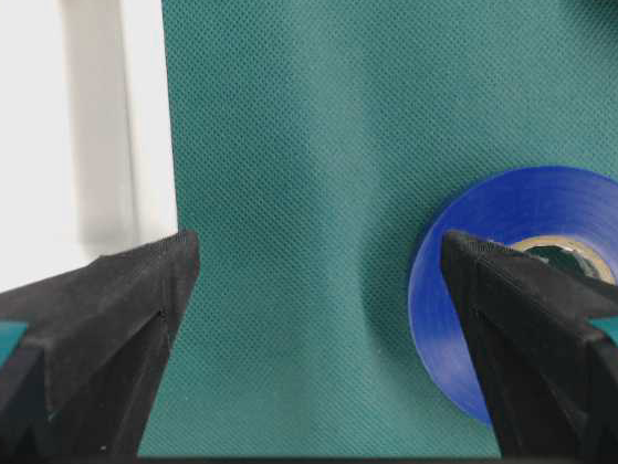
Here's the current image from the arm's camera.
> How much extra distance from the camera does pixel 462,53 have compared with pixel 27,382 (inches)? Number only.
4.5
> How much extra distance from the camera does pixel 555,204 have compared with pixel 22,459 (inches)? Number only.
3.9
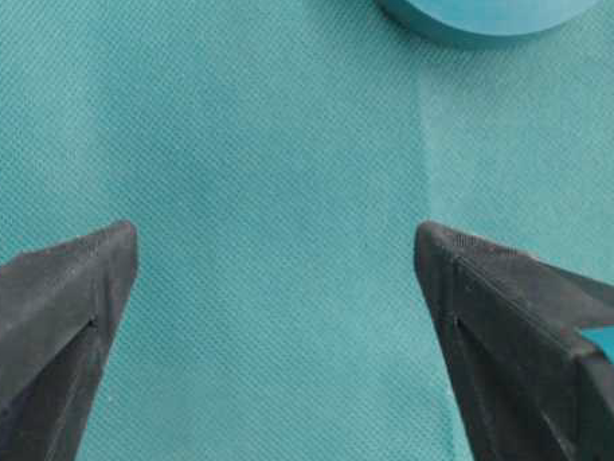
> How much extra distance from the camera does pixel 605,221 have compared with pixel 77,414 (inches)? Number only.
3.5
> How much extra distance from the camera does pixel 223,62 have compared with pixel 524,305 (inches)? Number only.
4.2
